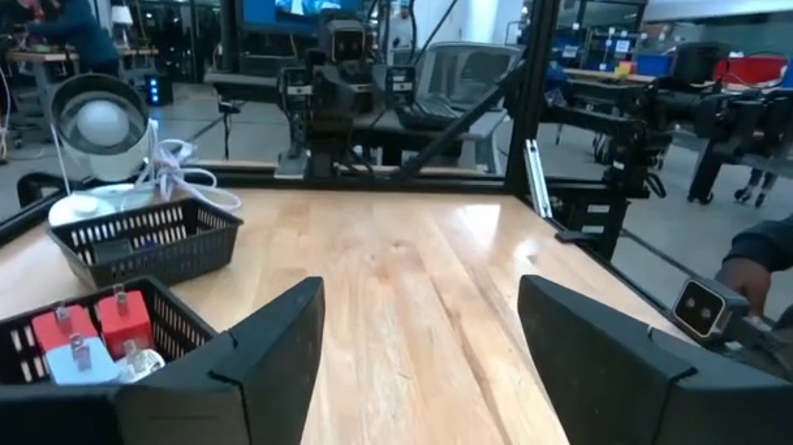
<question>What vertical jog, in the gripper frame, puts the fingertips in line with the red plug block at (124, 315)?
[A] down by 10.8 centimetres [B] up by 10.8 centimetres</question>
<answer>A</answer>
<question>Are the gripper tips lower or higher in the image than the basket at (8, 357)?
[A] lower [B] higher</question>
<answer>B</answer>
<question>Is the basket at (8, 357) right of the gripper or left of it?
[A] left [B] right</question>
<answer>A</answer>
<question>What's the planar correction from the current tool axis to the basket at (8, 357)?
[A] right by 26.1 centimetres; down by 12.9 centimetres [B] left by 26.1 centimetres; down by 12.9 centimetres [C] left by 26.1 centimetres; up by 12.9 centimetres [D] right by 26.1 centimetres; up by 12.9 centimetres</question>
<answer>B</answer>
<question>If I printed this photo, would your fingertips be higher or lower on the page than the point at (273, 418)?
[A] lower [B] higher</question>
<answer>B</answer>
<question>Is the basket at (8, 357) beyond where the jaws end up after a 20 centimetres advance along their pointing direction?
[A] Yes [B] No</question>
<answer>B</answer>
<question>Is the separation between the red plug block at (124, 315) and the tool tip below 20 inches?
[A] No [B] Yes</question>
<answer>B</answer>
